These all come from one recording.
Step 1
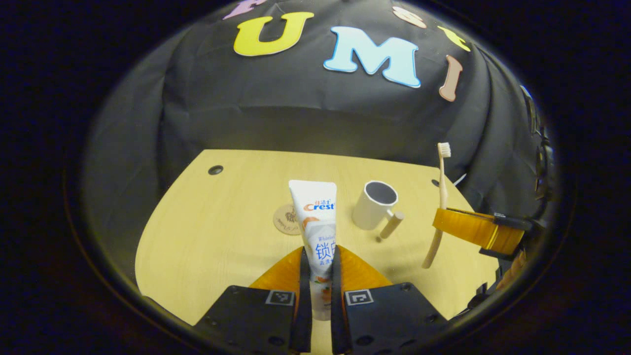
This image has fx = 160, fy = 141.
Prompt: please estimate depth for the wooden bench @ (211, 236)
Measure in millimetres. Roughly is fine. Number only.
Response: 290

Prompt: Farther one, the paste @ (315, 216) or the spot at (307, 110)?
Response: spot at (307, 110)

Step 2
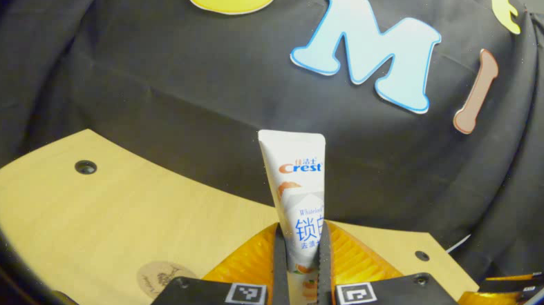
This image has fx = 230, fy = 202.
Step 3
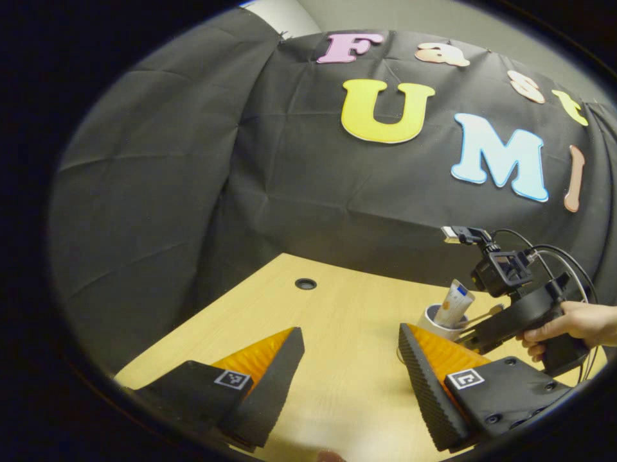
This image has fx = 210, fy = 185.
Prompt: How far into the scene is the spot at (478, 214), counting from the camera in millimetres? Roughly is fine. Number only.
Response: 526

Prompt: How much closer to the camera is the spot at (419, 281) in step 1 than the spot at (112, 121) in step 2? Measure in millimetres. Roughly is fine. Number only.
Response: 343

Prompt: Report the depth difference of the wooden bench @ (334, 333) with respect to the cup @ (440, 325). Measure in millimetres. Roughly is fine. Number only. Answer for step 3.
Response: 120

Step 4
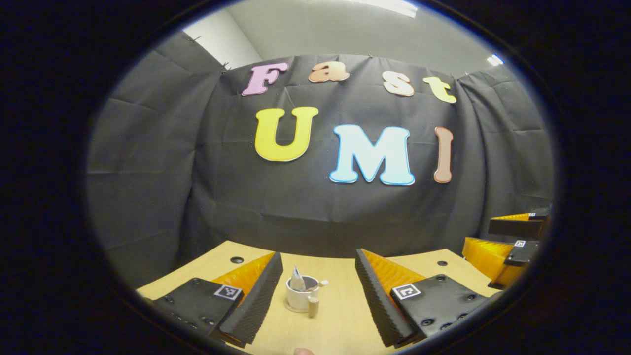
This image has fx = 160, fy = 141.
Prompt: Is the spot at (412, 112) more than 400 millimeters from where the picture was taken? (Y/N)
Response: Y

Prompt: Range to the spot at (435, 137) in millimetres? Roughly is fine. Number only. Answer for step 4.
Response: 691

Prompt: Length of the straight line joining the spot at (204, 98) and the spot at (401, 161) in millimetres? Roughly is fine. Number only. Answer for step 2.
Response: 597

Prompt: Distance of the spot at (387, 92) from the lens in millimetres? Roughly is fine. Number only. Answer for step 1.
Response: 513

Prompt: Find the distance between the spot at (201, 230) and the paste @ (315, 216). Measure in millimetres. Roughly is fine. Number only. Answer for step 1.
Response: 358

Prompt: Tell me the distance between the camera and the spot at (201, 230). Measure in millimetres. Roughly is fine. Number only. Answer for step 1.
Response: 295

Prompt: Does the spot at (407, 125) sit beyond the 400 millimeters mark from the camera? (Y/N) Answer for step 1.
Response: Y

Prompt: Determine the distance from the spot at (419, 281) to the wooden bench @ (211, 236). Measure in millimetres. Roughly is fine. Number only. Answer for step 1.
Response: 500

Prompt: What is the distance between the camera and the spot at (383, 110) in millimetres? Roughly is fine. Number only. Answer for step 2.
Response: 543

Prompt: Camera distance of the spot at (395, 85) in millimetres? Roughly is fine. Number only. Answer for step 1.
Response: 485

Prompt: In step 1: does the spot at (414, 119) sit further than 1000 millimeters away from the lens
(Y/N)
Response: N

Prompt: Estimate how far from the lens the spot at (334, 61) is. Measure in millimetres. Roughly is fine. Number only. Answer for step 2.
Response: 520

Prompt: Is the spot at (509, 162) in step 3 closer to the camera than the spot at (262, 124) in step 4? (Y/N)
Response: Y

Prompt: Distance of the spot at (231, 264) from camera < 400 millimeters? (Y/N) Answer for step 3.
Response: N

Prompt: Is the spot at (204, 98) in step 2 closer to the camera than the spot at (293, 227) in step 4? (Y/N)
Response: Y

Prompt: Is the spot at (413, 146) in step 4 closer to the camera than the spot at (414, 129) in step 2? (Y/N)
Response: N

